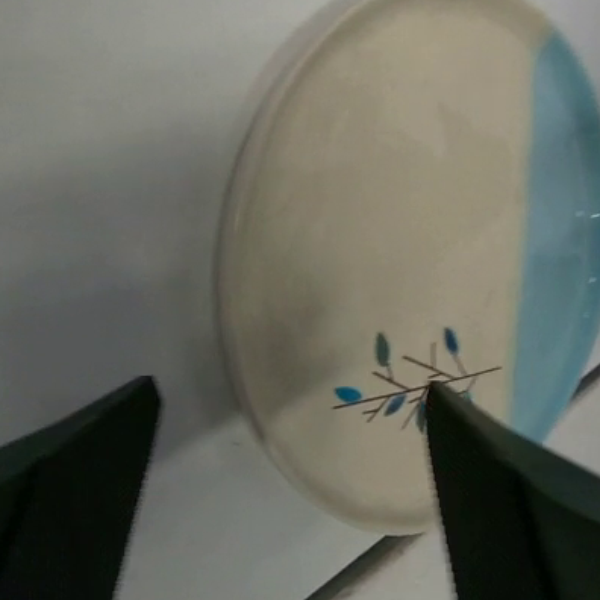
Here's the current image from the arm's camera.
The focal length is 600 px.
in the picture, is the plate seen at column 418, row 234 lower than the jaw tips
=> No.
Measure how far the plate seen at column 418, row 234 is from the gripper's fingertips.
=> ~93 millimetres.
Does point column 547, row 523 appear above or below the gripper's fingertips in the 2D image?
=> Below.
